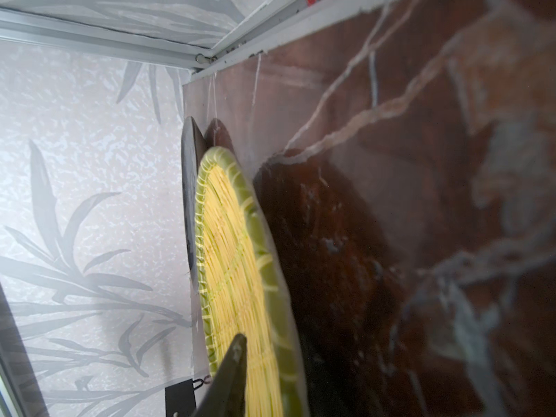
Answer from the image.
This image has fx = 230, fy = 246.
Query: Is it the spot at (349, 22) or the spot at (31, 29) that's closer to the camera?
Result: the spot at (349, 22)
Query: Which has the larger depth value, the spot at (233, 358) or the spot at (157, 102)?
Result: the spot at (157, 102)
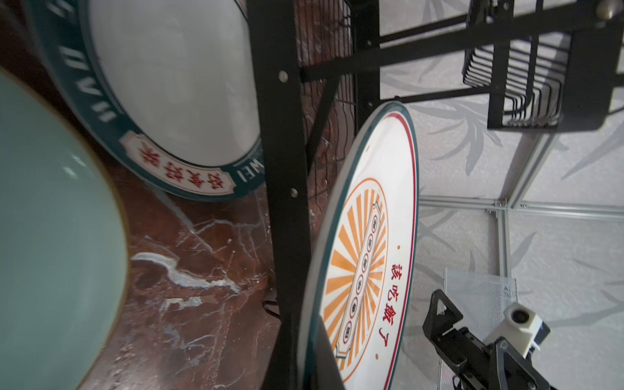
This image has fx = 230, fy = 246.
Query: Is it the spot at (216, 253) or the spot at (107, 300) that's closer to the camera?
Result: the spot at (107, 300)
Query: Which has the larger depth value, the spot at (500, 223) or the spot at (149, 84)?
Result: the spot at (500, 223)
